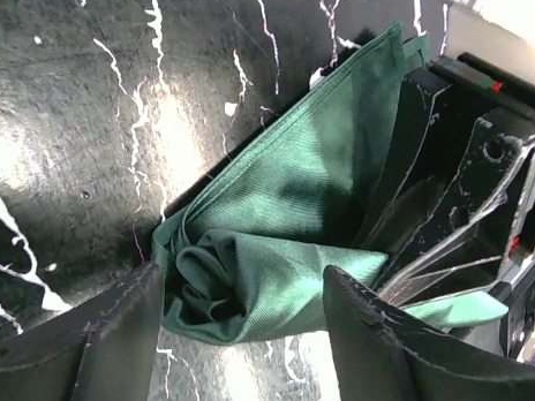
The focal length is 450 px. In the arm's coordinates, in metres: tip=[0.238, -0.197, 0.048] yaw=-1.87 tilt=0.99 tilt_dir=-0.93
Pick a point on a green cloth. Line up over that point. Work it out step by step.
Green cloth: pixel (243, 255)
Where the gripper would land: (193, 260)
Gap right in the image ≈ 0.014 m
Gap up in the image ≈ 0.002 m
Image right, in the arm's axes = (cos(yaw), sin(yaw)) = (cos(-1.87), sin(-1.87)) = (-0.295, -0.956)
Image up, in the arm's axes = (-sin(yaw), cos(yaw)) = (0.956, -0.295)
Move = gap right · image right + gap up · image up = 0.014 · (-0.295, -0.956) + 0.002 · (0.956, -0.295) = (-0.002, -0.014) m
New position = tip + move = (0.238, -0.197) + (-0.002, -0.014) = (0.236, -0.211) m
Distance to move = √((-0.002)² + (-0.014)²) = 0.014 m
Lined up before moving (within 0.02 m)? 0.014 < 0.02, so yes
